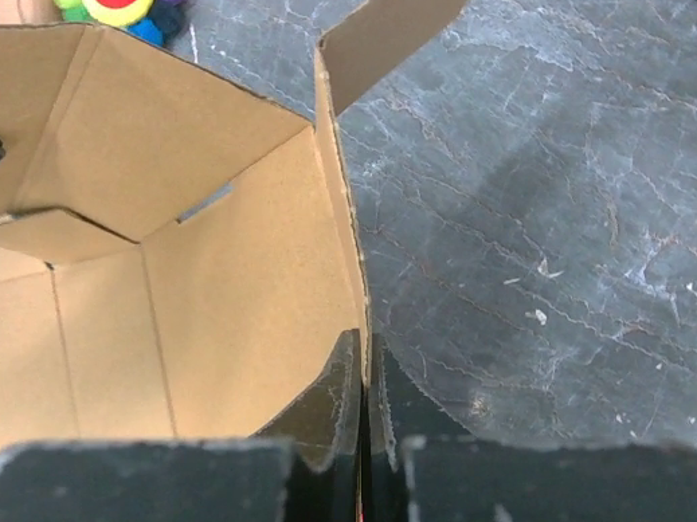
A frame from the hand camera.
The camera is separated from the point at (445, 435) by 7.9 cm.
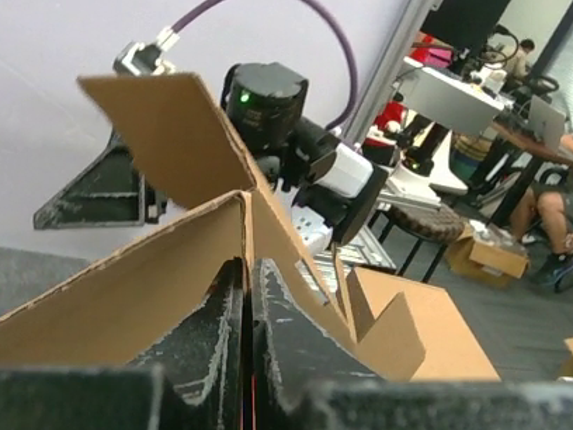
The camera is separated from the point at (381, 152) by 156.7 cm.
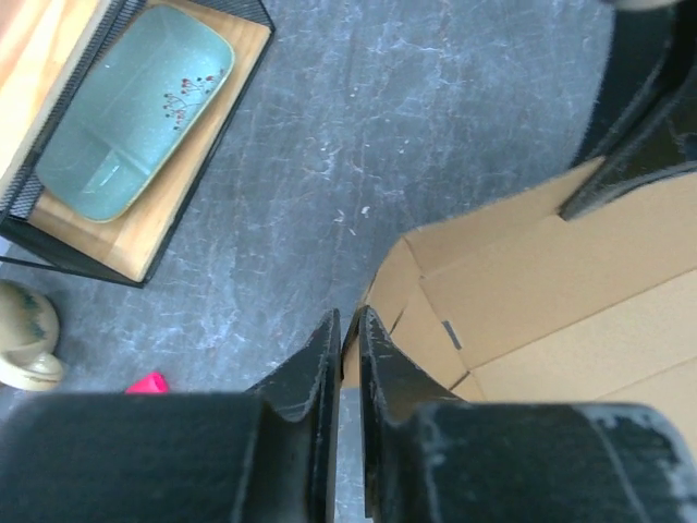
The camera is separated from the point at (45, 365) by 37.3 cm.
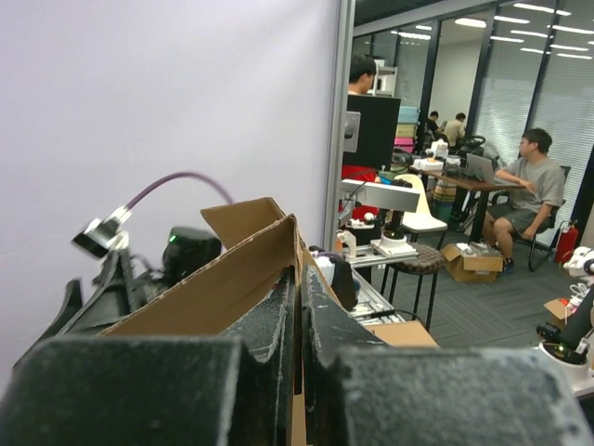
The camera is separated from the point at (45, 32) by 64.5 cm.
